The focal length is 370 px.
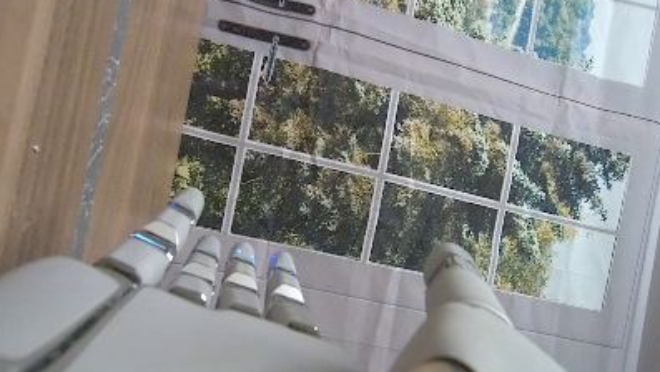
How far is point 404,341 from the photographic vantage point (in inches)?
20.62

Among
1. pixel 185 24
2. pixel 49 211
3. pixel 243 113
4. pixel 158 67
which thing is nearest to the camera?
pixel 49 211

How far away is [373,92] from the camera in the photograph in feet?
1.76

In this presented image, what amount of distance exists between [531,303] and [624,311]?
0.16 m

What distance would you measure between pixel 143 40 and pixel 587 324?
692 millimetres

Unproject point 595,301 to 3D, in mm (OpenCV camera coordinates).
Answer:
(410, 169, 597)

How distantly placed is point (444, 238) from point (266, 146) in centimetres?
28.2

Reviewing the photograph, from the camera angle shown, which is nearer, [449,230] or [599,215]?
[449,230]

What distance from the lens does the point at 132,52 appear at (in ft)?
0.85

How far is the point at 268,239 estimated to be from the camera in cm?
49.4

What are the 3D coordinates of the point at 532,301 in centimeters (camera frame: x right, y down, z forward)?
(30.5, 16.4, 57.5)

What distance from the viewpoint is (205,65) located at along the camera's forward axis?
494 millimetres

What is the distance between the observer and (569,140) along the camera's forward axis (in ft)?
1.98

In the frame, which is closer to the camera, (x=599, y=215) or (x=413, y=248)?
(x=413, y=248)

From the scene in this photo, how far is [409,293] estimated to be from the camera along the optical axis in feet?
1.74

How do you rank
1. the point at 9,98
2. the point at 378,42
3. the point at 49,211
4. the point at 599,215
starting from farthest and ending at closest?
the point at 599,215, the point at 378,42, the point at 49,211, the point at 9,98

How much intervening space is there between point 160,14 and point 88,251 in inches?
7.50

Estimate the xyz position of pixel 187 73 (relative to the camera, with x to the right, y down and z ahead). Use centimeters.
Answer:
(-17.5, -12.5, 44.9)

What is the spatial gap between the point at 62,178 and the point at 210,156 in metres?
0.30

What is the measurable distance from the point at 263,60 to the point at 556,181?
0.47 metres

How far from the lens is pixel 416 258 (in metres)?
0.53

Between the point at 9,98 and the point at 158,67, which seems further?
the point at 158,67

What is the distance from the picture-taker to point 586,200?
60.5cm
